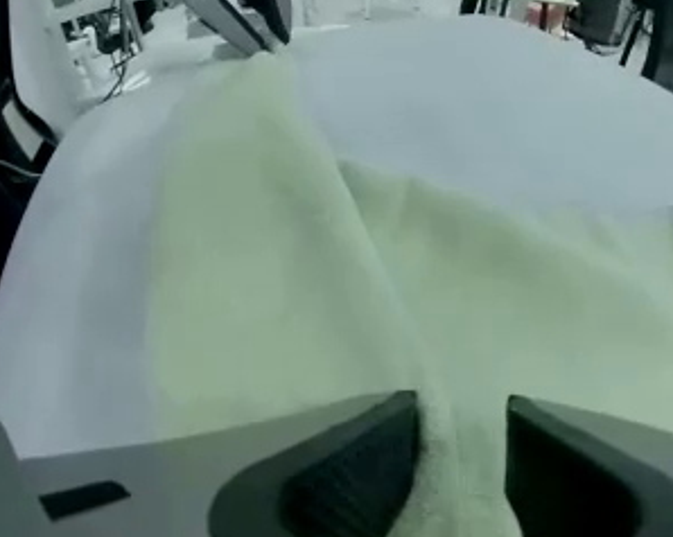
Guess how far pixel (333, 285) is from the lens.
166 millimetres
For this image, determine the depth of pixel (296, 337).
155 millimetres
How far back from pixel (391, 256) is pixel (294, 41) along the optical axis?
213 millimetres
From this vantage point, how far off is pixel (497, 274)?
152 millimetres
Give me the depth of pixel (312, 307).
162 millimetres
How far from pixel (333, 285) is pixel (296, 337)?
29 millimetres
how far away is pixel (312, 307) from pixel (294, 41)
371 millimetres
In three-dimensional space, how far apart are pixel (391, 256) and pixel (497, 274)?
54 millimetres
